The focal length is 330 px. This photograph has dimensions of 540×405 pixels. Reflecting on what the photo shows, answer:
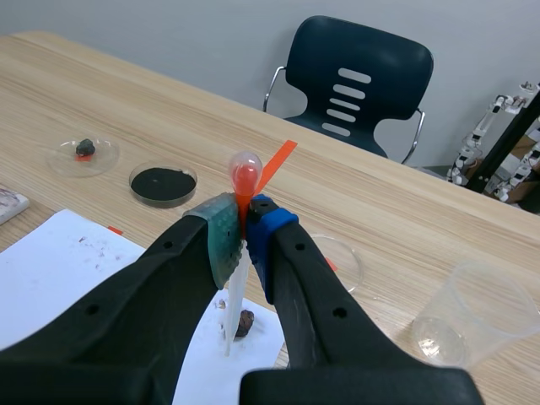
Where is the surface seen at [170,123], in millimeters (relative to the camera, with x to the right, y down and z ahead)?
(-181, -133, 568)

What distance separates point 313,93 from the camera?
117.5cm

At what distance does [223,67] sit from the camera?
1.363 m

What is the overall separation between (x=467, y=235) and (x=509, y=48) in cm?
134.5

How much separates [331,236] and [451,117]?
155.4 centimetres

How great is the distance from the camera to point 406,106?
3.535 feet

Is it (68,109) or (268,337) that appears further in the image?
(68,109)

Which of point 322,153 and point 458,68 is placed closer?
point 322,153

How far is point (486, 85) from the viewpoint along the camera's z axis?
1.523 meters

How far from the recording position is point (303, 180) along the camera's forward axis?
52.0cm

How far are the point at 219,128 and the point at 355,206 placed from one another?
10.73 inches

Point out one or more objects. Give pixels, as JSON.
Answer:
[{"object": "dropper", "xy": [245, 175]}]

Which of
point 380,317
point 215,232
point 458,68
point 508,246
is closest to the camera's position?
point 215,232

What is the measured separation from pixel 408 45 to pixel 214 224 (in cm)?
108.2

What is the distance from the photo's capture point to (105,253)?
36.1 centimetres

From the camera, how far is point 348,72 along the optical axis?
1107 millimetres

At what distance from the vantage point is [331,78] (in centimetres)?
111.3

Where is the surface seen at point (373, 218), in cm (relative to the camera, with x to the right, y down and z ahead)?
(14.4, 2.5, 48.5)
